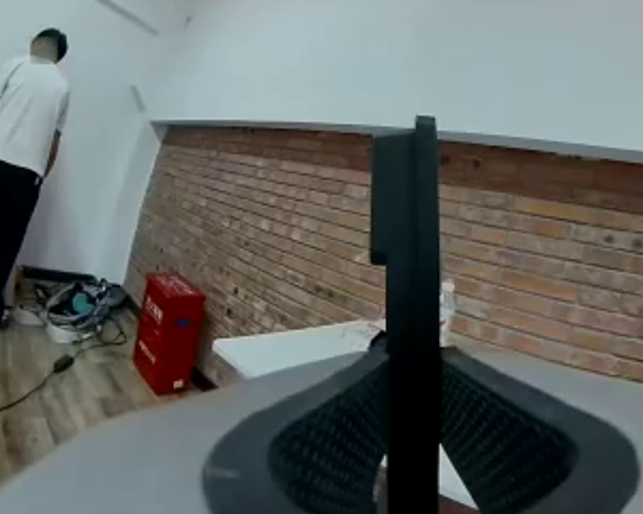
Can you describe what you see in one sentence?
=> Past the dark gripper, a room with a brick and white wall shows a red box on a wood-look floor, a light tabletop, and someone in a white top standing with their back turned beside a pile of cables.
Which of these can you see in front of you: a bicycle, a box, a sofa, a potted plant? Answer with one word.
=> Box
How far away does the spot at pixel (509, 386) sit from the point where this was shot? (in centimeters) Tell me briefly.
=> 7 cm, roughly.
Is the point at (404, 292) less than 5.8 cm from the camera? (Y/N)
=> N
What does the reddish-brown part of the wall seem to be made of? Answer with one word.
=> Brick
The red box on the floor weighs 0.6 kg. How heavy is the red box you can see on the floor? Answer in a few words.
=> 0.6 kg
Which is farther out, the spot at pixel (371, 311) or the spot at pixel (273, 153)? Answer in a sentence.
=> My answer is the spot at pixel (273, 153).
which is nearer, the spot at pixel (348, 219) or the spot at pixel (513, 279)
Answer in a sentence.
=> It's the spot at pixel (513, 279).
